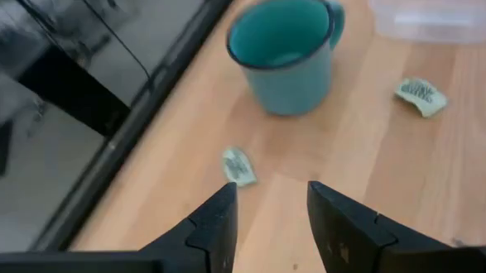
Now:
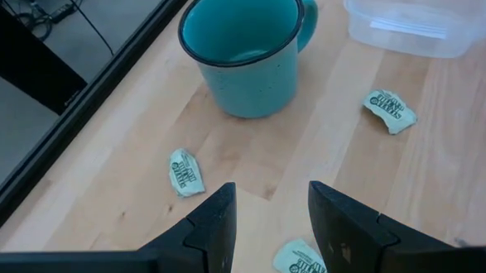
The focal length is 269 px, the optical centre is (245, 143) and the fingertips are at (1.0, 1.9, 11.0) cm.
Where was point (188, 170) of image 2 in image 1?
[240, 164]
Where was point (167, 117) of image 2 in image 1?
[217, 120]
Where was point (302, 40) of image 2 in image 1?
[334, 40]
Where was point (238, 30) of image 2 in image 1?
[274, 38]
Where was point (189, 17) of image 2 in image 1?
[233, 32]
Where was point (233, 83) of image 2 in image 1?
[274, 86]
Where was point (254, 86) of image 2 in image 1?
[294, 85]
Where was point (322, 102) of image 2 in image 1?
[355, 94]
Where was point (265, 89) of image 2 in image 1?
[303, 87]
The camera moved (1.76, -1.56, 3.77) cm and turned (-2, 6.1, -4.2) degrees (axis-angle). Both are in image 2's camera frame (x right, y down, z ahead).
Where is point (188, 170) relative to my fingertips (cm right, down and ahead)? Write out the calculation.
Same point in image 1: (240, 164)
Lens distortion: small
With the camera's turn undone = (240, 164) rotated by (2, -6.1, 4.2) degrees = (210, 153)
Parallax in x = 210 - 188 = 22 px
Pixels from centre = 210 - 245 = -35 px
Depth = (focal length * move right - pixels from centre * move ahead) / parallax = (269 * 1.76 - (-35) * 3.77) / 22 = (473.44 - (-131.95)) / 22 = 605.39 / 22 = 27.5 cm
Right of the camera = (x - centre x) * depth / focal length = (188 - 245) * 27.5 / 269 = -5.8 cm
Down from the camera = (y - centre y) * depth / focal length = (170 - 143) * 27.5 / 269 = 2.8 cm
Offset = (right, down, depth) - fingertips = (-5.8, 2.8, 27.5) - (1.0, 1.9, 11.0) = (-6.8, 0.9, 16.5) cm
Is that point where the fingertips would close? no
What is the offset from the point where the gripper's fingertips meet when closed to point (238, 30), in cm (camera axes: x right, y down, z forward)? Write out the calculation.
Same point in image 1: (274, 38)
Lens distortion: small
With the camera's turn undone = (274, 38) rotated by (2, -6.1, 4.2) degrees = (253, 29)
Parallax in x = 253 - 238 = 15 px
Pixels from centre = 253 - 245 = 8 px
Depth = (focal length * move right - pixels from centre * move ahead) / parallax = (269 * 1.76 - 8 * 3.77) / 15 = (473.44 - 30.16) / 15 = 443.28 / 15 = 29.6 cm
Right of the camera ~ -0.9 cm
Down from the camera ~ -12.5 cm
Offset = (right, down, depth) - fingertips = (-0.9, -12.5, 29.6) - (1.0, 1.9, 11.0) = (-1.9, -14.4, 18.6) cm
Is that point where the fingertips would close? no
